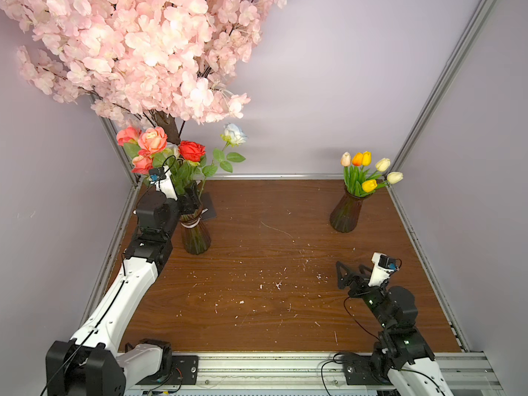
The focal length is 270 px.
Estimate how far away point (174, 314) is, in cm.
85.7
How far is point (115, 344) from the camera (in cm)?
43.5
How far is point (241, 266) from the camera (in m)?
0.96
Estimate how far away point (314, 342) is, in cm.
80.0
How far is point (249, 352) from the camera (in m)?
0.78
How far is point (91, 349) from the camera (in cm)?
40.5
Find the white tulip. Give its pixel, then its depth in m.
(393, 176), 0.831 m
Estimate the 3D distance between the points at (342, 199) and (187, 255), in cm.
59.9
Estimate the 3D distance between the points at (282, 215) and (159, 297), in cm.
54.6
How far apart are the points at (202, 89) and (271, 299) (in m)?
0.69
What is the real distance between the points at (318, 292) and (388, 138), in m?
0.69
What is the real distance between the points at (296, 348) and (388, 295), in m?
0.33
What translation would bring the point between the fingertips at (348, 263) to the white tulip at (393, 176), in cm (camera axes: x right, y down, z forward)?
14.4, -26.6, 1.4
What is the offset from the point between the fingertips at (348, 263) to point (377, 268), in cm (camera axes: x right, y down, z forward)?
3.8, -1.3, -10.2
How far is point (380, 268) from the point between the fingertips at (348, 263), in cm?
11.8
